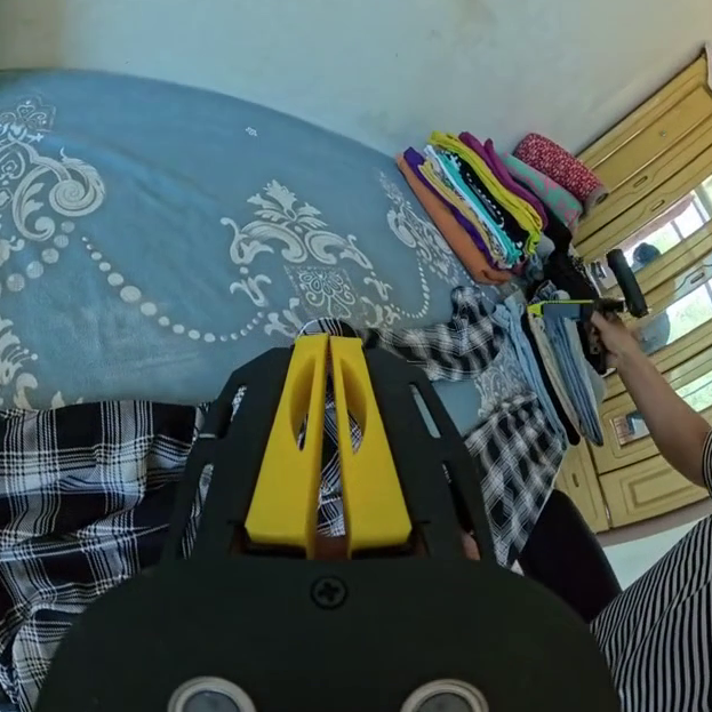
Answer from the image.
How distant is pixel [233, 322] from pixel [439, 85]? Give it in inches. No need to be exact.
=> 33 inches.
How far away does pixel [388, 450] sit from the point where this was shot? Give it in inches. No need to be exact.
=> 3 inches.
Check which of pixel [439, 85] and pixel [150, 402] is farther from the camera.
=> Pixel [439, 85].
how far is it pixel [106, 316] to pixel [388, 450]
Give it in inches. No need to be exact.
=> 11 inches.
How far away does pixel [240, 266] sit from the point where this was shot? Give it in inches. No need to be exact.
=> 13 inches.
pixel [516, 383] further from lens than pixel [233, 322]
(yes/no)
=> Yes.
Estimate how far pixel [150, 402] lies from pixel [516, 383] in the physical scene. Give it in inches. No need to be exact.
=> 27 inches.
